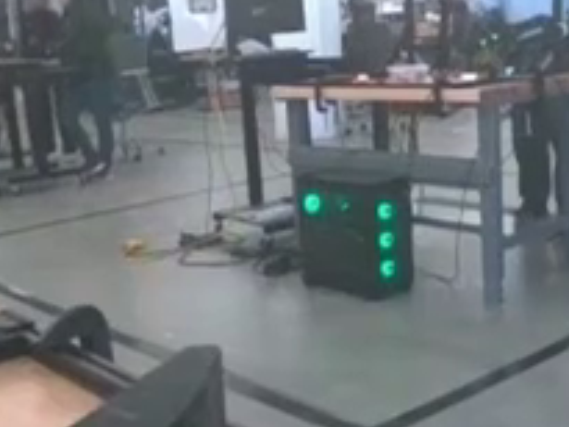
Quick sanity check: pixel (x=381, y=167) more than 9.3 m out from the camera?
(A) No
(B) Yes
A
What depth would a depth sensor at the camera report for pixel (x=267, y=42)?
(A) 11.9 m
(B) 7.2 m
(C) 19.7 m
(D) 4.4 m
D
I want to know how far pixel (x=381, y=167) is from pixel (x=528, y=148).
(A) 0.7 m
(B) 0.4 m
A
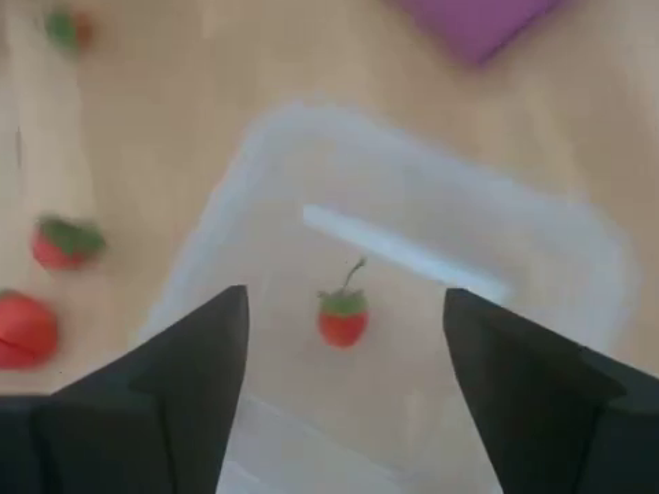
Quick sanity check: pixel (x=625, y=159) more than 0.5 m out from the camera?
(A) No
(B) Yes
A
What depth would a depth sensor at the camera report for pixel (x=503, y=291)?
(A) 0.5 m
(B) 0.3 m
B
I want to know how far pixel (x=558, y=391) is from pixel (x=503, y=291).
(A) 0.3 m
(B) 0.2 m
B
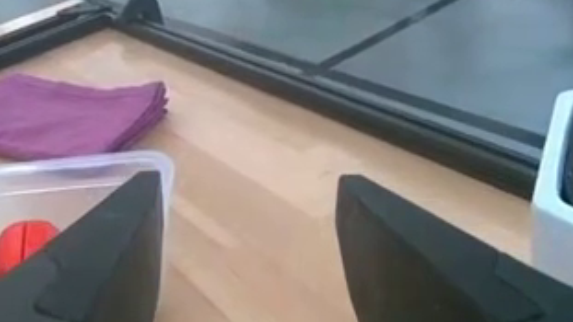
Quick sanity check: pixel (x=314, y=289) more than 0.7 m out from the camera?
(A) No
(B) Yes
A
What depth would a depth sensor at the camera report for pixel (x=255, y=251)?
(A) 1.2 m
(B) 0.8 m
(C) 0.6 m
(D) 0.4 m
D
I want to know how far pixel (x=314, y=289) is from pixel (x=111, y=214).
(A) 0.3 m
(B) 0.5 m
A
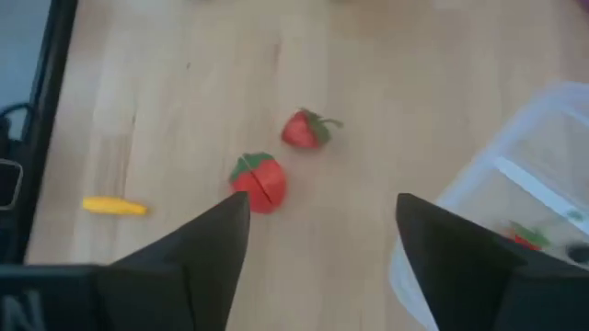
Quick sanity check: pixel (x=507, y=284) more than 0.04 m out from the camera?
(A) No
(B) Yes
B
What depth would a depth sensor at the camera report for pixel (x=183, y=195)?
(A) 0.3 m
(B) 0.1 m
A
I want to know how far pixel (x=404, y=14) is from pixel (x=183, y=195).
(A) 0.3 m
(B) 0.1 m
(C) 0.2 m
A
